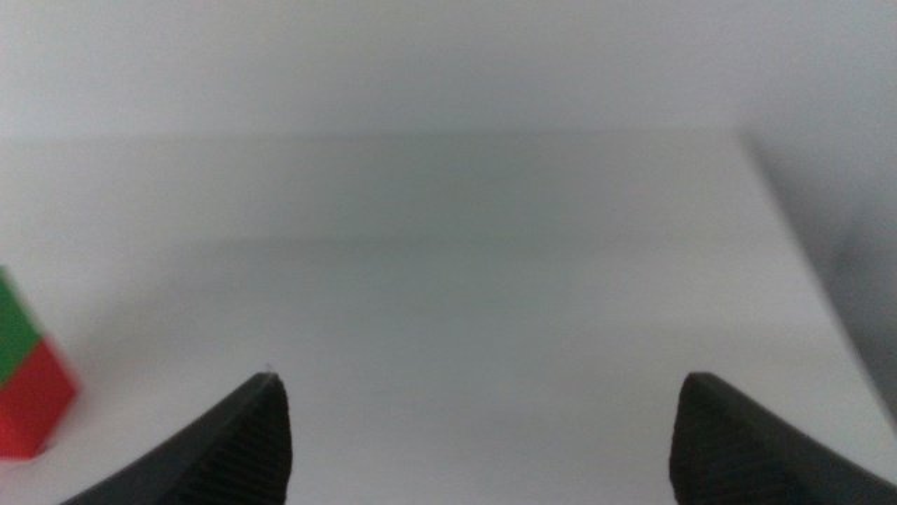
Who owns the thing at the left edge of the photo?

I can't tell who owns it from a photo.

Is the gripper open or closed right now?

It's open.

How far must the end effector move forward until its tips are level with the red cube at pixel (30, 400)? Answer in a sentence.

That'd be 7.9 inches.

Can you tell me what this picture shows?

Two dark gripper fingers reach over a mostly bare, pale surface with pale walls behind it and to the right, and a blocky green and red shape is partly in view at the left edge.

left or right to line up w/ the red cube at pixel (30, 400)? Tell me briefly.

Left, as far as I can tell.

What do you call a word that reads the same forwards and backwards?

It's called a palindrome.

